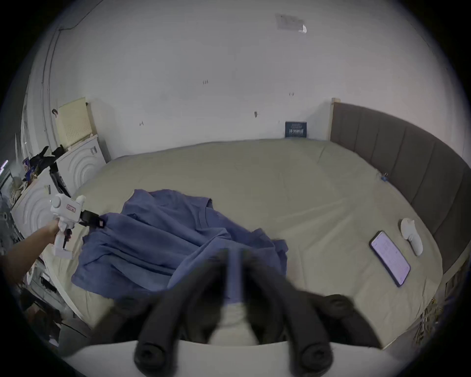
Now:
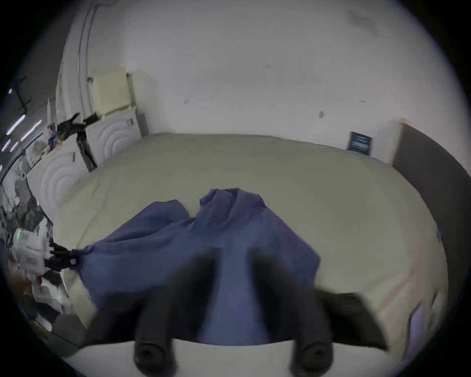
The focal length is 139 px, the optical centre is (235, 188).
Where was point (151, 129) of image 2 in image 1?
[113, 154]
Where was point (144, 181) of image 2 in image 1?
[118, 193]
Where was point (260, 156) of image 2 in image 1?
[204, 157]
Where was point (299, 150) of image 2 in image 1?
[237, 146]
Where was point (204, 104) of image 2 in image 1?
[157, 124]
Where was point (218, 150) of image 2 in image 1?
[172, 160]
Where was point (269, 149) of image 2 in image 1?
[212, 151]
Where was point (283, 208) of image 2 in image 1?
[219, 185]
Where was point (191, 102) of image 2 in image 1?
[145, 124]
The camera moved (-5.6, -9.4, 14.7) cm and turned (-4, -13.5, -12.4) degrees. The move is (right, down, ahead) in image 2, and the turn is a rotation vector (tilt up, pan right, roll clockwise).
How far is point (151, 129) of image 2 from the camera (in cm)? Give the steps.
In image 1: (113, 154)
Lens distortion: too large to triangulate
Depth by eye ≈ 123.5 cm
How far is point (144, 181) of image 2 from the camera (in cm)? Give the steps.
In image 1: (118, 193)
Lens distortion: too large to triangulate
Depth by eye ≈ 46.7 cm
